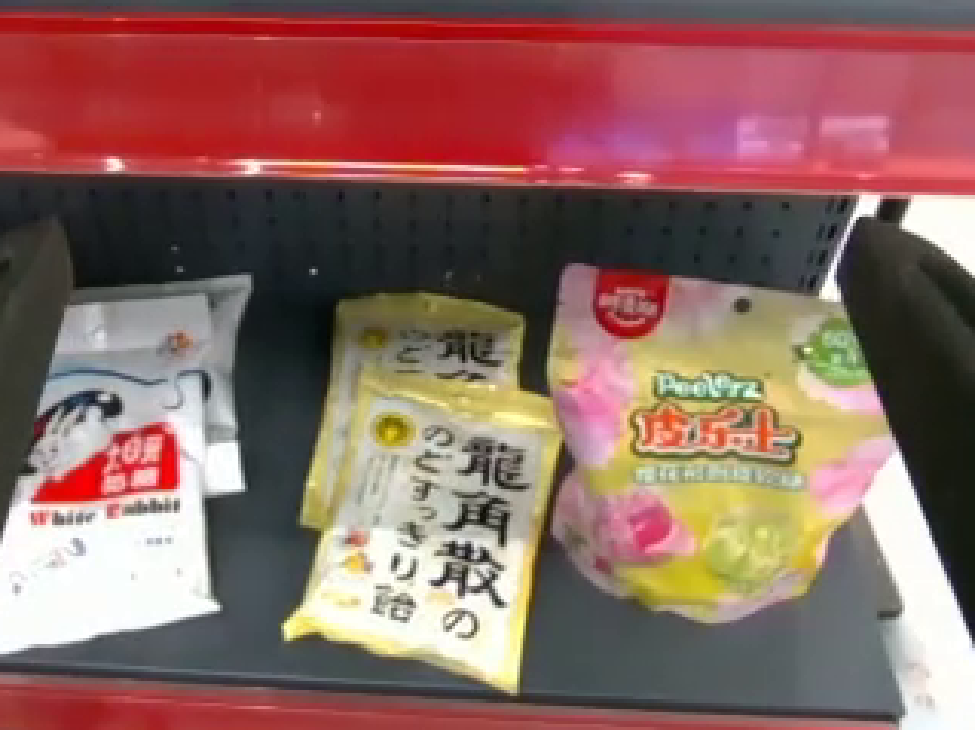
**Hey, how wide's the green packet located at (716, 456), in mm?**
156 mm

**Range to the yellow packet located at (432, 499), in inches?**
23.7 in

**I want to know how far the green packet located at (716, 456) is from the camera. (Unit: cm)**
51.2 cm

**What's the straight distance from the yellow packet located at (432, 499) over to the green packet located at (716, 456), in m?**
0.172 m

